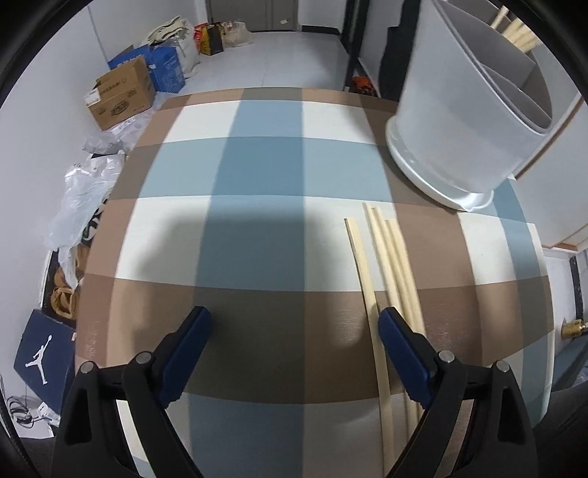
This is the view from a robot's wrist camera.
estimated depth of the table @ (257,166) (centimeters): 15.7
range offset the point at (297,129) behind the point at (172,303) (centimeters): 5.9
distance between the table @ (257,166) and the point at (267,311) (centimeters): 10.3
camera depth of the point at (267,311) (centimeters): 11.9
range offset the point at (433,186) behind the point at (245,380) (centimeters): 3.4
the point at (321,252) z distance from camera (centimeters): 13.4
